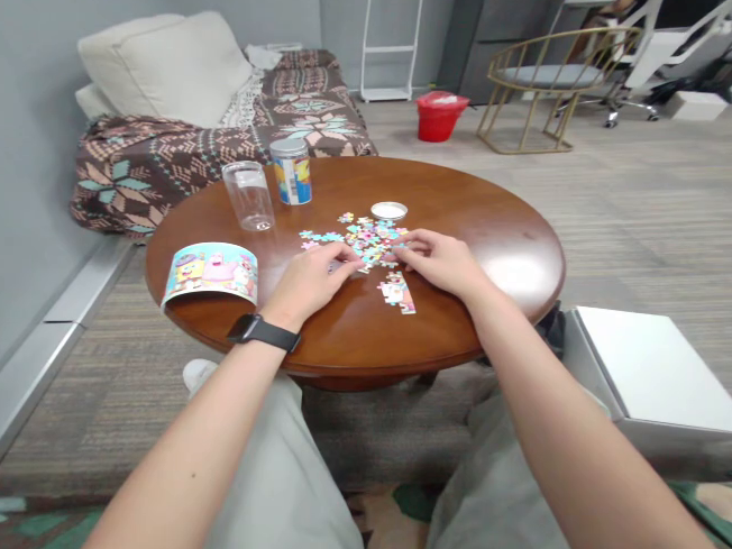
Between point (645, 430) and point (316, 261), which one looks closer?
point (316, 261)

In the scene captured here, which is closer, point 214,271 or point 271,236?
point 214,271

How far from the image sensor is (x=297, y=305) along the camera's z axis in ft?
1.11

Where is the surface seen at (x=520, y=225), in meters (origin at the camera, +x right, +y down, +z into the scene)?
(0.225, -0.097, 0.548)

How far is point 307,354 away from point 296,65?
9.360ft

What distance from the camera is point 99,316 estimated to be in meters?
1.04

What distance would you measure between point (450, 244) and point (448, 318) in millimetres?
107

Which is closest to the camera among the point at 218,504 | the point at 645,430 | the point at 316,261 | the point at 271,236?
the point at 218,504

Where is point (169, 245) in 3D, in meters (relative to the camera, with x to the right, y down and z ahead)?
(-0.289, -0.057, 0.481)

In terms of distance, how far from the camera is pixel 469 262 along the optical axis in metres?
0.39

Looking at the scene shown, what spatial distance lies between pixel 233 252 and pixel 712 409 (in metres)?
1.01

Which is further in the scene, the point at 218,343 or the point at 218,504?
the point at 218,343

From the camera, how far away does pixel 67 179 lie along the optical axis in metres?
1.05

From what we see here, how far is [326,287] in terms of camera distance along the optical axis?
36.3cm

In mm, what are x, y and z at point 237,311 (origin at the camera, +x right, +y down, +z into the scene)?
(-143, 55, 376)

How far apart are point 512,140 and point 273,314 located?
2.35 meters

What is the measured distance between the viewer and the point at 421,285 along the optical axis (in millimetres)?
426

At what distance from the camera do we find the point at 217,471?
0.24 m

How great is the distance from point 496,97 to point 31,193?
96.45 inches

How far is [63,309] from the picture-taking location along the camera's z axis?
978 mm

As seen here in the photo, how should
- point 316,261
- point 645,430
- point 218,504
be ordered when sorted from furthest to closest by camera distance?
point 645,430 → point 316,261 → point 218,504

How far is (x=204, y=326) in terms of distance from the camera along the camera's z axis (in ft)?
1.21

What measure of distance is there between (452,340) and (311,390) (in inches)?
25.14
